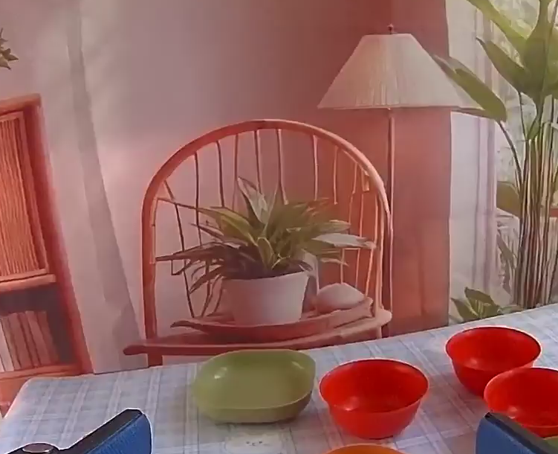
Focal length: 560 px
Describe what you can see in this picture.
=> Several bowls and dishes sit on a table with a checked cloth, in front of a scene with a wooden chair, a lamp, plants and a bookshelf.
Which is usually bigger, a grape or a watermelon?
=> A watermelon
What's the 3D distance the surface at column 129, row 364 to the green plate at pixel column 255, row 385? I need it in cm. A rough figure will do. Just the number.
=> 33
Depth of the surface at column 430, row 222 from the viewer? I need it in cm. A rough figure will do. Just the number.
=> 92
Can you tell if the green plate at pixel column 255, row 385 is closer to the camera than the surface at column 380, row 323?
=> yep
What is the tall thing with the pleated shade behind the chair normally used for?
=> Lighting a room
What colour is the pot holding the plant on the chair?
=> White
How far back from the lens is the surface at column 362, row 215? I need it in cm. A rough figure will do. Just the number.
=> 90
